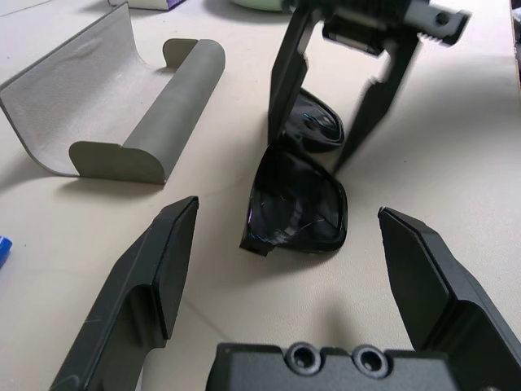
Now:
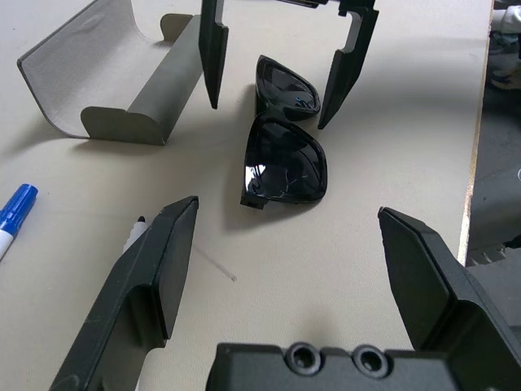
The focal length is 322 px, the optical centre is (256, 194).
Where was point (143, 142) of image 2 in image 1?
[141, 180]
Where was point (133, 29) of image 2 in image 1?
[134, 55]
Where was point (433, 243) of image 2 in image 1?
on the gripper
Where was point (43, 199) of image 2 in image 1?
[19, 252]
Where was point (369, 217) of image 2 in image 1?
hidden
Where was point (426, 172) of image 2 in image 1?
[475, 214]
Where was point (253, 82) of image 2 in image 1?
[266, 108]
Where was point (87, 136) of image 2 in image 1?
[77, 174]
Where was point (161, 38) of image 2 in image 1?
[163, 65]
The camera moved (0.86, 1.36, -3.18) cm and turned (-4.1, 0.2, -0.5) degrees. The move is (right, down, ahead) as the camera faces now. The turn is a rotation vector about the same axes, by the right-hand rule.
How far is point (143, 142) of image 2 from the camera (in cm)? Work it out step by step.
In image 1: (141, 180)
Lens distortion: small
With the camera's turn undone = (141, 180) rotated by (4.1, -0.2, 0.5) degrees = (139, 156)
Disparity in y = 156 - 142 = 14 px
Pixels from centre = 156 - 194 = -38 px
Depth = (focal length * move down - pixels from centre * move ahead) / disparity = (322 * 1.36 - (-38) * (-3.18)) / 14 = (437.92 - 120.84) / 14 = 317.08 / 14 = 22.6 cm
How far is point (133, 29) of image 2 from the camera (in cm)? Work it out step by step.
In image 1: (134, 55)
Lens distortion: small
With the camera's turn undone = (134, 55) rotated by (4.1, -0.2, 0.5) degrees = (130, 25)
Disparity in y = 25 - 29 = -4 px, too small to triangulate
Depth ≈ 31.9 cm
